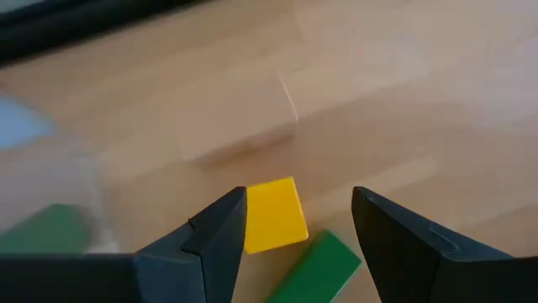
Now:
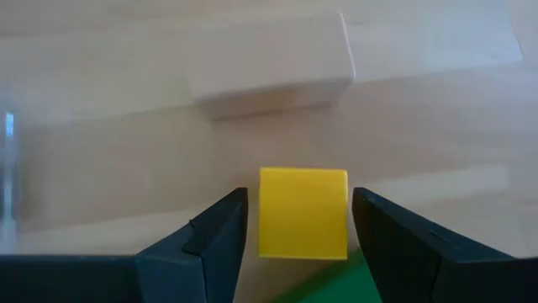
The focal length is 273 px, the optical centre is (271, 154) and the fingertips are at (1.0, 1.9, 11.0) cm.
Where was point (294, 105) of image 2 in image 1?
[262, 144]
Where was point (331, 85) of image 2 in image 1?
[283, 127]
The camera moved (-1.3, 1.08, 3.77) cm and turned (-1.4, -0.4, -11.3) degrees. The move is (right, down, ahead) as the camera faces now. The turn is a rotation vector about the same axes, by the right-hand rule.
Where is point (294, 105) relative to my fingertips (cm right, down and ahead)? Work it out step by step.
Same point in image 1: (262, 144)
Lens distortion: small
Without the rotation = (262, 144) rotated by (1.4, 0.4, 11.3) degrees = (267, 136)
Parallax in y = 136 - 105 = 31 px
Pixels from centre = 136 - 154 = -18 px
Depth = (focal length * move down - pixels from centre * move ahead) / parallax = (273 * 1.08 - (-18) * 3.77) / 31 = (294.84 - (-67.86)) / 31 = 362.7 / 31 = 11.7 cm
Right of the camera = (x - centre x) * depth / focal length = (294 - 271) * 11.7 / 273 = 1.0 cm
Down from the camera = (y - centre y) * depth / focal length = (105 - 154) * 11.7 / 273 = -2.1 cm
Offset = (right, down, depth) - fingertips = (1.0, -2.1, 11.7) - (1.0, 1.9, 11.0) = (0.0, -4.0, 0.7) cm
Would the fingertips close on that exact spot? no
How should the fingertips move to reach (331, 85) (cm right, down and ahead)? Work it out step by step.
Same point in image 1: (283, 127)
Lens distortion: small
Without the rotation = (283, 127) rotated by (1.4, 0.4, 11.3) degrees = (291, 123)
Parallax in x = 291 - 331 = -40 px
Pixels from centre = 291 - 271 = 20 px
Depth = (focal length * move right - pixels from centre * move ahead) / parallax = (273 * (-1.3) - 20 * 3.77) / (-40) = (-354.9 - 75.4) / (-40) = -430.3 / (-40) = 10.8 cm
Right of the camera = (x - centre x) * depth / focal length = (331 - 271) * 10.8 / 273 = 2.4 cm
Down from the camera = (y - centre y) * depth / focal length = (85 - 154) * 10.8 / 273 = -2.7 cm
Offset = (right, down, depth) - fingertips = (2.4, -2.7, 10.8) - (1.0, 1.9, 11.0) = (1.4, -4.6, -0.2) cm
Would the fingertips close on that exact spot? no
